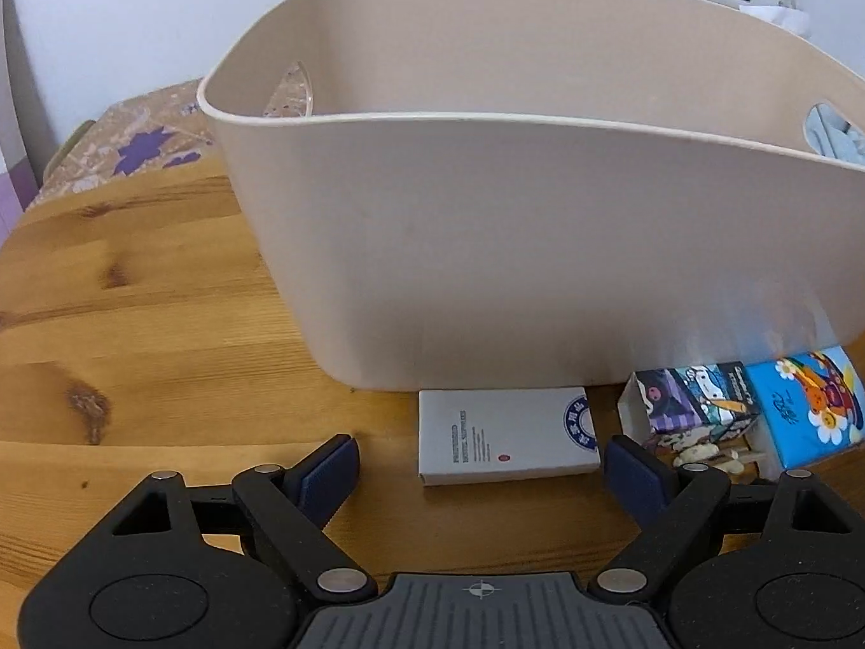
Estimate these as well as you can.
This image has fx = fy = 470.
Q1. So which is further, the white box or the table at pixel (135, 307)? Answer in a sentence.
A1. The table, it's more distant.

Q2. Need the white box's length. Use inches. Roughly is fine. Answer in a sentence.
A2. I'd put the white box at 2 inches.

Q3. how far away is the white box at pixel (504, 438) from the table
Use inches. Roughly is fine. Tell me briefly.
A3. approx 8 inches

